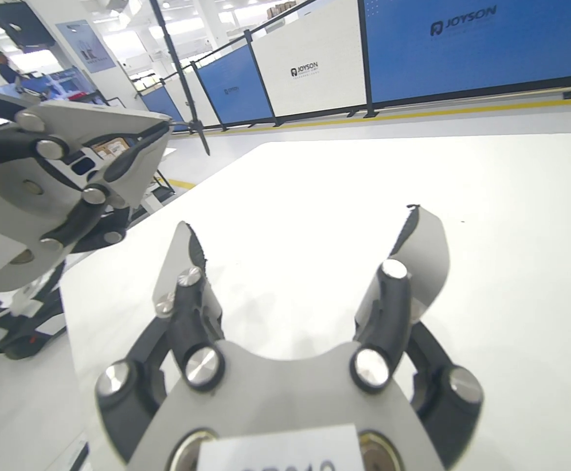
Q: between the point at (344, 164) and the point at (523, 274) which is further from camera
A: the point at (344, 164)
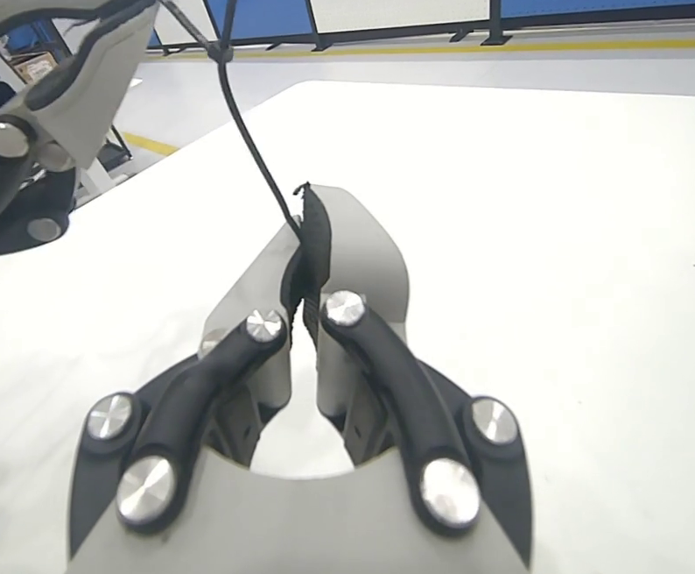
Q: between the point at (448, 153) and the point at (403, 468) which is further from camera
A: the point at (448, 153)
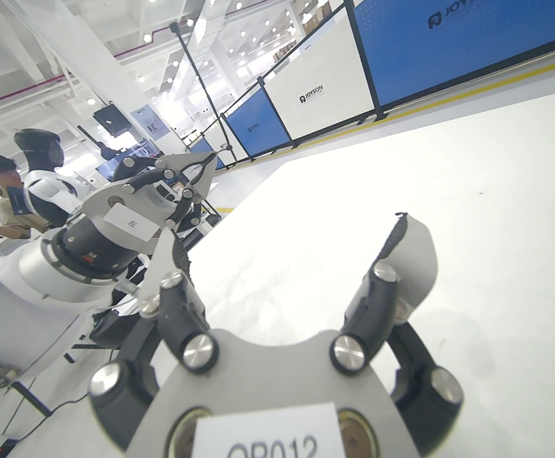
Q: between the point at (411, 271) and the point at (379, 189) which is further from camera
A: the point at (379, 189)
